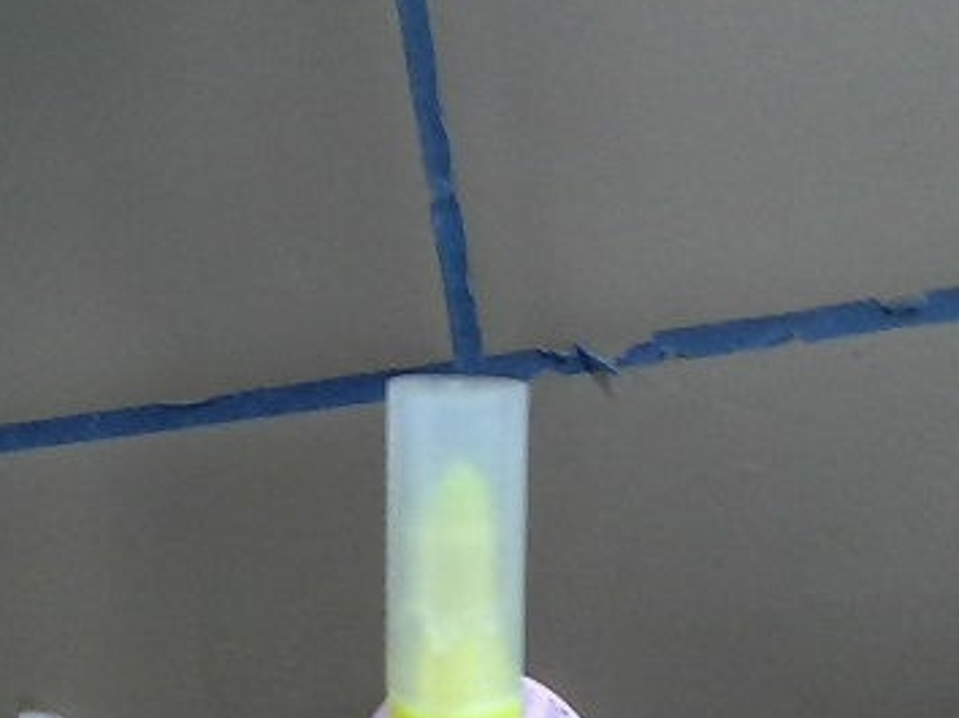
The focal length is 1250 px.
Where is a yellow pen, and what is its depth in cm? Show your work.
Position in the image: (456, 429)
Opposite edges: (388, 680), (518, 680)
Size in pixels = 518 - 388 = 130 px
Real size ≈ 1.4 cm
Depth = focal length · real size / size in pixels = 1250 · 1.4 / 130 = 13.5 cm
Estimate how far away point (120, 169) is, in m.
0.44
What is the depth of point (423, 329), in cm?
41.1
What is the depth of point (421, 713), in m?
0.13
